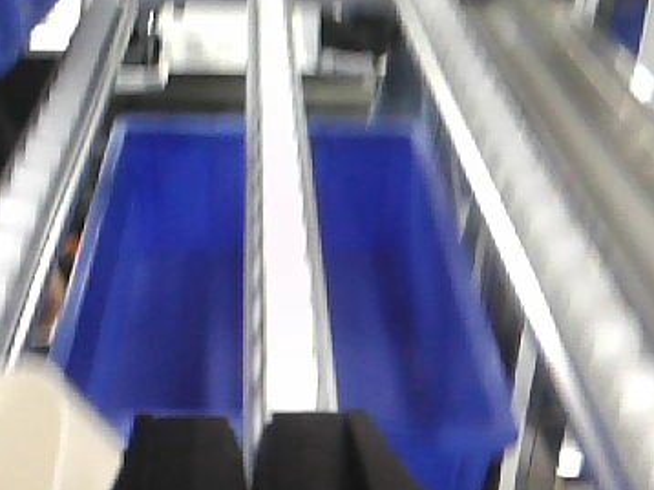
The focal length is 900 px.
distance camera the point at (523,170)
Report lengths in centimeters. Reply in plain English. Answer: From the viewpoint of this photo, the point at (523,170) is 55.4cm away.
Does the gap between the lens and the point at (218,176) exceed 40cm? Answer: yes
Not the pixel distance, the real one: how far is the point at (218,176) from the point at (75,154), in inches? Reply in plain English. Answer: A string stretched from the point at (218,176) to the point at (75,154) would measure 17.6in.
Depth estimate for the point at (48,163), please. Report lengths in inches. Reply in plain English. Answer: From the viewpoint of this photo, the point at (48,163) is 21.4in away.
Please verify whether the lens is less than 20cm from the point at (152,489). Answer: yes
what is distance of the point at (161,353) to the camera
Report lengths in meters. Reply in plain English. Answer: The point at (161,353) has a depth from the camera of 0.893m.
